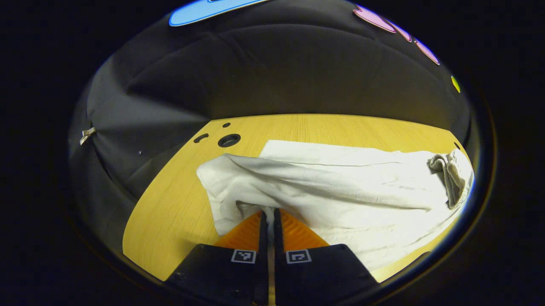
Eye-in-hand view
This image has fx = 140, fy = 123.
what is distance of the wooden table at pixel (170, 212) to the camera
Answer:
14.4 centimeters, roughly.
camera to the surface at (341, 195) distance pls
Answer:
The camera is 13.5 centimeters from the surface at (341, 195).
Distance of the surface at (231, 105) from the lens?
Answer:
I'd say 34.6 centimeters.
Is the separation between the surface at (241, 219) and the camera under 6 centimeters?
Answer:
no
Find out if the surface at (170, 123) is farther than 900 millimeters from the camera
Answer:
no
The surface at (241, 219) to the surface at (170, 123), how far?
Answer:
My estimate is 42.5 centimeters.
